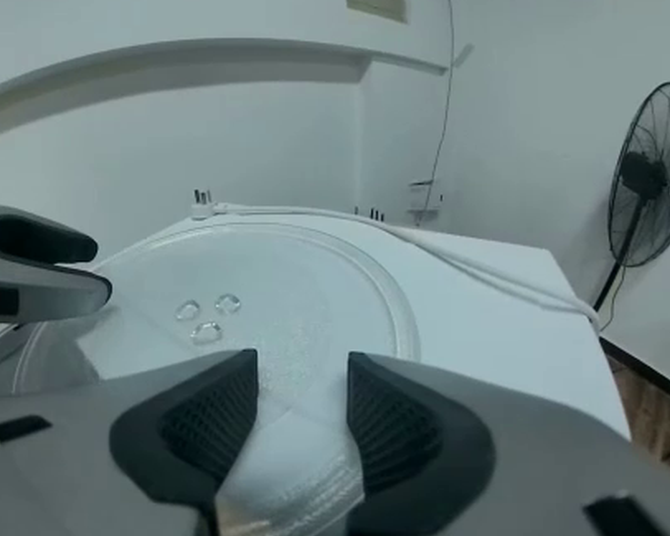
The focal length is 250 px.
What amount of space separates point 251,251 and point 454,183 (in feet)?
5.75

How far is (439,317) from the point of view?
0.529ft

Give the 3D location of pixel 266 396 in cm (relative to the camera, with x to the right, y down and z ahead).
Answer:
(-3.3, 6.7, 12.0)

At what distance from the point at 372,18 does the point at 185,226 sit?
1.40 metres

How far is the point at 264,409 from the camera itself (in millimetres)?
115

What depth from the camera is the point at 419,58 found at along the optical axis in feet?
3.75

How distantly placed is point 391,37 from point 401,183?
88.4 centimetres

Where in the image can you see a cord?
[500,277]

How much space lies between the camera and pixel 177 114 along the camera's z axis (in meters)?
0.79

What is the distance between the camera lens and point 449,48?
121.3 centimetres

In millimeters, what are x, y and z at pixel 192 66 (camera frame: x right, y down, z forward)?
(-574, -816, 714)

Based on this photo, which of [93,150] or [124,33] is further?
[93,150]

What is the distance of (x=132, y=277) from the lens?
0.573ft

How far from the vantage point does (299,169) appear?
1235mm

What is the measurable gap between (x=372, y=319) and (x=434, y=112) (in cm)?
175.8

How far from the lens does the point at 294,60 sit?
0.93 metres

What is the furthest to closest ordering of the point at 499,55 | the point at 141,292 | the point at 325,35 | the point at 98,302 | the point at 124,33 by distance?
the point at 499,55
the point at 325,35
the point at 124,33
the point at 141,292
the point at 98,302
